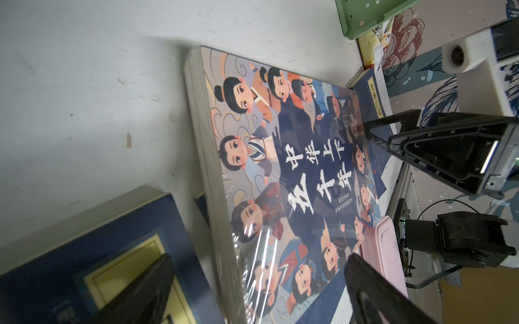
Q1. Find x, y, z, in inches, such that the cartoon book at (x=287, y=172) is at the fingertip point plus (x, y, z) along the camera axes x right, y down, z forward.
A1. (0.9, -1.6, 1.8)

